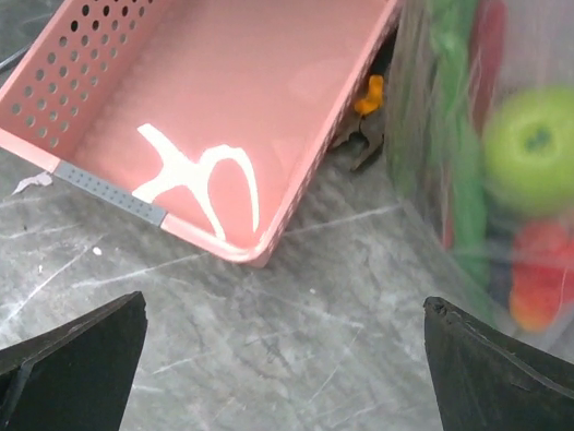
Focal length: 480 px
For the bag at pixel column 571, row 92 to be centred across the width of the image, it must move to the left.
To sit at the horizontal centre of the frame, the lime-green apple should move left.
